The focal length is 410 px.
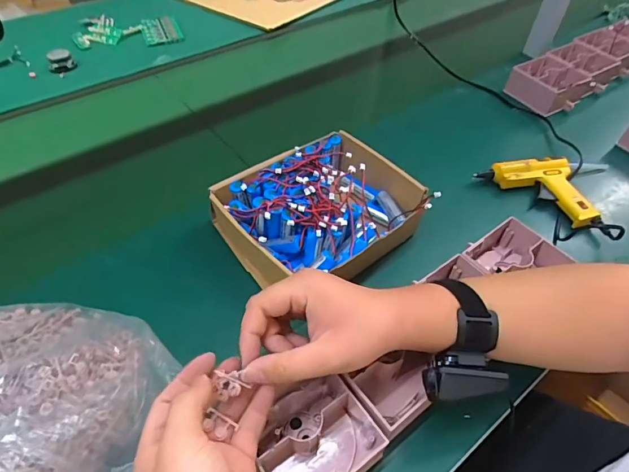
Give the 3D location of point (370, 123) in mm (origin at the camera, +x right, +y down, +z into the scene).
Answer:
(110, -224, 819)

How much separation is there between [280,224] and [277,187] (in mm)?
50

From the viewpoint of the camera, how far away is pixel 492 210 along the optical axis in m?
0.623

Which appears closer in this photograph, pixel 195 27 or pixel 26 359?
pixel 26 359

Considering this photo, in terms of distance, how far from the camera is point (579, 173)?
646mm

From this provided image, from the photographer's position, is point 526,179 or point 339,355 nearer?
point 339,355

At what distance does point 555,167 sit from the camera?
61.7 centimetres

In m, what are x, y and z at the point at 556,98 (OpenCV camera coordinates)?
(0.428, -0.243, 0.729)

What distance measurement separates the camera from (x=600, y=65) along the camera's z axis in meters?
0.785

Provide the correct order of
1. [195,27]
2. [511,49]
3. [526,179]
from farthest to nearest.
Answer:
[511,49]
[195,27]
[526,179]

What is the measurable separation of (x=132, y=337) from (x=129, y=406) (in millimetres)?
75

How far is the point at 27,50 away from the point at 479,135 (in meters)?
0.932

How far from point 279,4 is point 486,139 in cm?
62.9

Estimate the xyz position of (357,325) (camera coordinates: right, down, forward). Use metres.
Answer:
(0.035, 0.072, 0.330)

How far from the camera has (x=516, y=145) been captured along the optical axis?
0.763 meters

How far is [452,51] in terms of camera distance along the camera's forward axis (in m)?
1.079

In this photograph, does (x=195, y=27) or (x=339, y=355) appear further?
(x=195, y=27)

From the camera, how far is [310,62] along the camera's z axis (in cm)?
106.6

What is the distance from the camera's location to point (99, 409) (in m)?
0.361

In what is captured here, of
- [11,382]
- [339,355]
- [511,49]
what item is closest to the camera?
[339,355]

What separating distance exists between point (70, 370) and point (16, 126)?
2.030 ft

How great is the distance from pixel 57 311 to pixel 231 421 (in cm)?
22.3

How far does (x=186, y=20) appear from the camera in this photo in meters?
0.971
